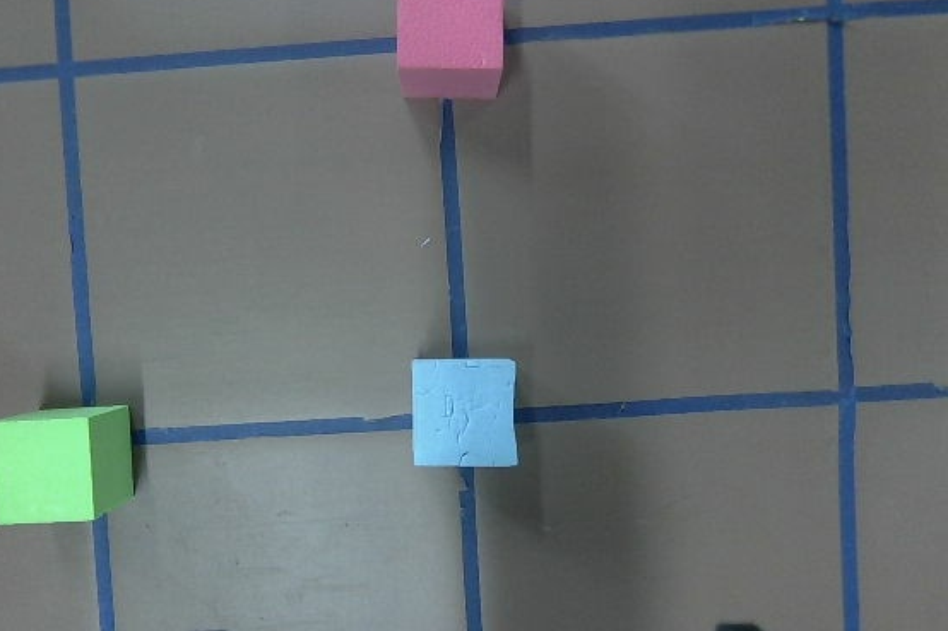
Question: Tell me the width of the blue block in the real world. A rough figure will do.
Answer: ~6 cm

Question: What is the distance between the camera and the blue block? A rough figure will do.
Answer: ~45 cm

